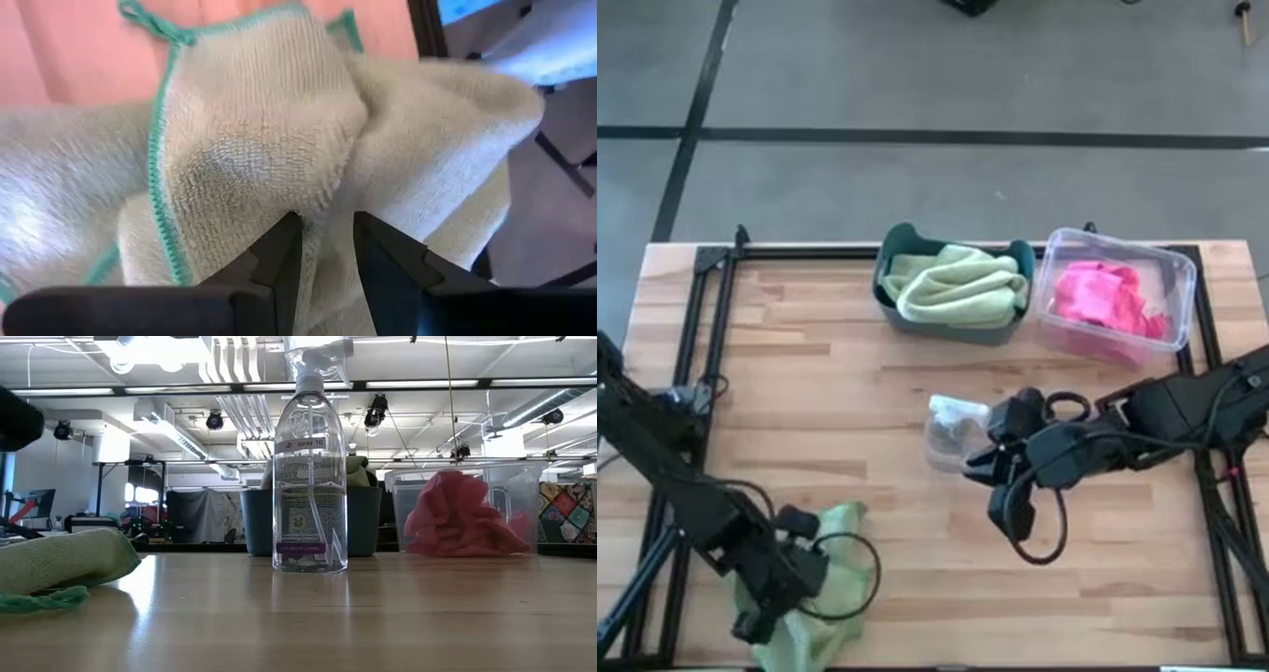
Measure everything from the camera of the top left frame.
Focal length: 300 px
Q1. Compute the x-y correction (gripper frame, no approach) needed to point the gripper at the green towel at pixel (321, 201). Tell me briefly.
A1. It needs 0.1 in to the left and 0.5 in up.

